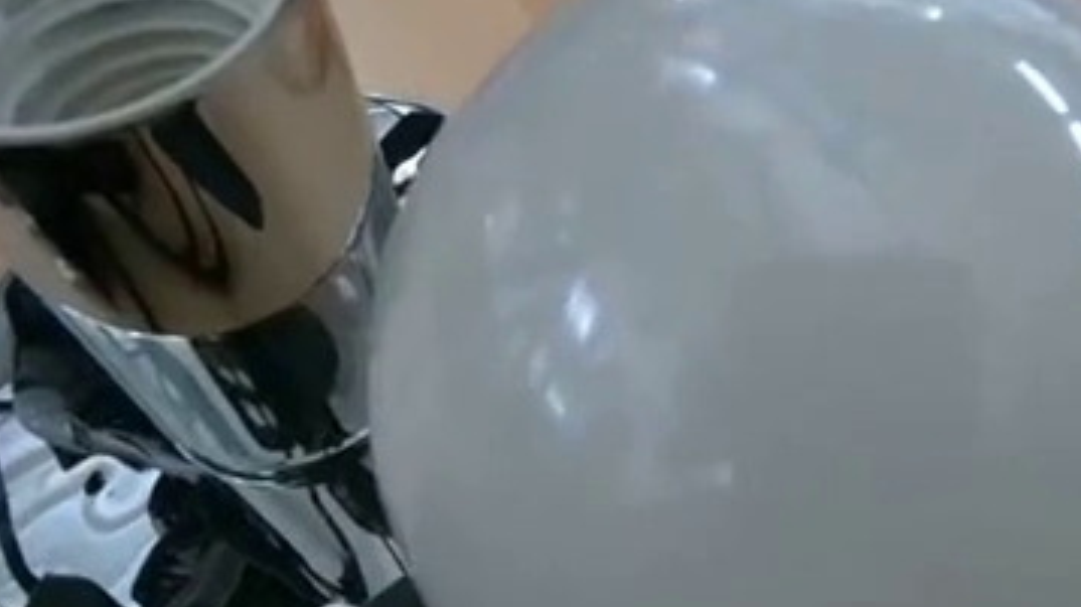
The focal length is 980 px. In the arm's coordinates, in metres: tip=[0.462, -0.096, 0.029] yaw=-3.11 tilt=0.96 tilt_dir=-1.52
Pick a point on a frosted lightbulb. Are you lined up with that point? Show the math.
Frosted lightbulb: at (834, 372)
Where the gripper would land if it went straight down: (778, 533)
Error right in the picture ≈ -0.002 m
Error up in the picture ≈ -0.016 m, ignoring height (the point only appears above the landing spot because of the viewpoint)
Picture right, in the arm's axes = (cos(yaw), sin(yaw)) = (cos(-3.11), sin(-3.11)) = (-1.000, -0.032)
Picture up, in the arm's axes = (-sin(yaw), cos(yaw)) = (0.032, -1.000)
Move = error right · picture right + error up · picture up = -0.002 · (-1.000, -0.032) + (-0.016) · (0.032, -1.000) = (0.001, 0.016) m
New position = tip + move = (0.462, -0.096) + (0.001, 0.016) = (0.463, -0.080) m
Distance to move = √(0.001² + 0.016²) = 0.016 m
Lined up (within 0.02 m)? 0.016 < 0.02, so yes
